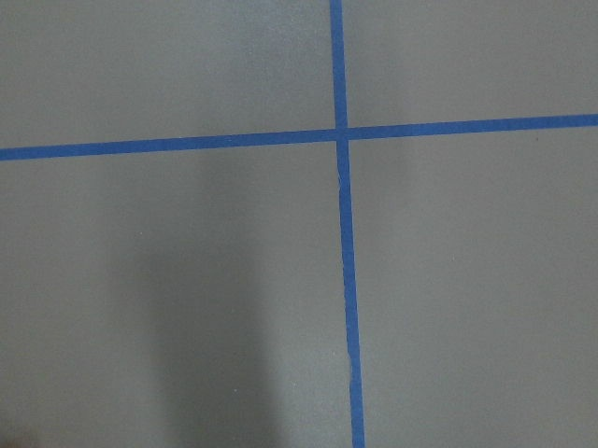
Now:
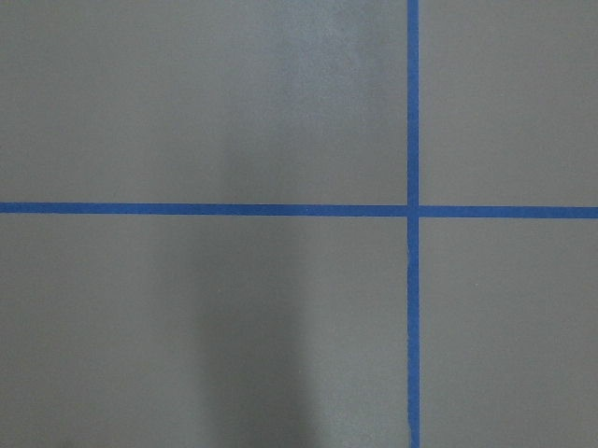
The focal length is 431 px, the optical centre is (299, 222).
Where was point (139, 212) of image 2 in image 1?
[54, 155]
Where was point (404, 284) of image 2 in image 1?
[336, 211]
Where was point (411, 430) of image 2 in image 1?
[353, 359]
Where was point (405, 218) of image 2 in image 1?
[333, 143]
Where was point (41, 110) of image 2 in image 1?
out of view
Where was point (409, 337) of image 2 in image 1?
[345, 265]
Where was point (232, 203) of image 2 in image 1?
[151, 139]
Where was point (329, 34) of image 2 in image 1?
out of view
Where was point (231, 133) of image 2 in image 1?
[145, 65]
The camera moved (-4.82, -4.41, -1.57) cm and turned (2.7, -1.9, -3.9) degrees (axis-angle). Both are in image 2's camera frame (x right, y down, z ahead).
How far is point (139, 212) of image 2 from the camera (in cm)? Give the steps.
Match in image 1: (54, 155)
Lens distortion: small
Corrected for the turn = (54, 155) rotated by (-2.7, 1.9, 3.9) degrees = (78, 161)
Shift in x = 78 − 139 = -61 px
Pixels from centre = 78 − 299 = -221 px
Depth = (focal length × move right − pixels from centre × move ahead) ÷ shift = (431 × (-4.82) − (-221) × (-1.57)) ÷ (-61) = (-2077.42 − 346.97) ÷ (-61) = -2424.39 ÷ (-61) = 39.7 cm
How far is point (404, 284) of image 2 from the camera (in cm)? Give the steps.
Match in image 1: (336, 211)
Lens distortion: small
Corrected for the turn = (336, 211) rotated by (-2.7, 1.9, 3.9) degrees = (350, 234)
Shift in x = 350 − 404 = -54 px
Pixels from centre = 350 − 299 = 51 px
Depth = (focal length × move right − pixels from centre × move ahead) ÷ shift = (431 × (-4.82) − 51 × (-1.57)) ÷ (-54) = (-2077.42 − (-80.07)) ÷ (-54) = -1997.35 ÷ (-54) = 37.0 cm
